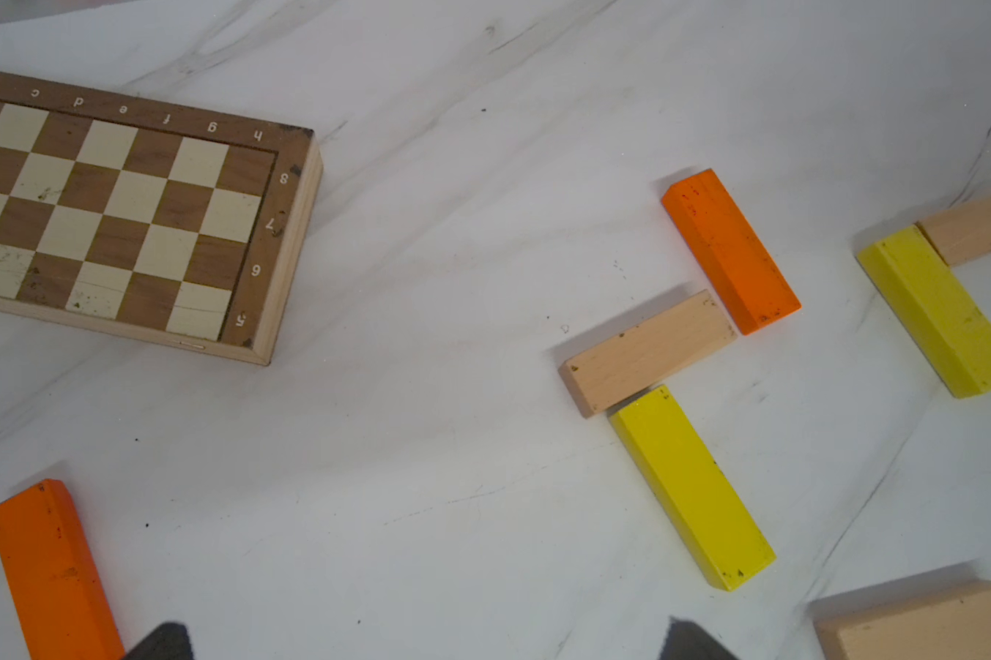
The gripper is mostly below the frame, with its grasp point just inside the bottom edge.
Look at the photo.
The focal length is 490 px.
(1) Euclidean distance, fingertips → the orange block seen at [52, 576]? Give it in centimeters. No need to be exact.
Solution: about 21 centimeters
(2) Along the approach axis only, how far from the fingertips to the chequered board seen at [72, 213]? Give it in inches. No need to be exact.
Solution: about 8 inches
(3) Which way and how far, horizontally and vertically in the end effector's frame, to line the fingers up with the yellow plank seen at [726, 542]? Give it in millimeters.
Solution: right 137 millimeters and down 80 millimeters
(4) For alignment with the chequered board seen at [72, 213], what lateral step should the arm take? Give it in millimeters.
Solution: left 182 millimeters
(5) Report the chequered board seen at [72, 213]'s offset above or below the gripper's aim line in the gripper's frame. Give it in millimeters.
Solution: up 43 millimeters
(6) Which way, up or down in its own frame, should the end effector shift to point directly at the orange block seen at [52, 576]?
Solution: down
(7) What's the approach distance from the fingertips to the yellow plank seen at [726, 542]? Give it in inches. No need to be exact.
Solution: about 4 inches
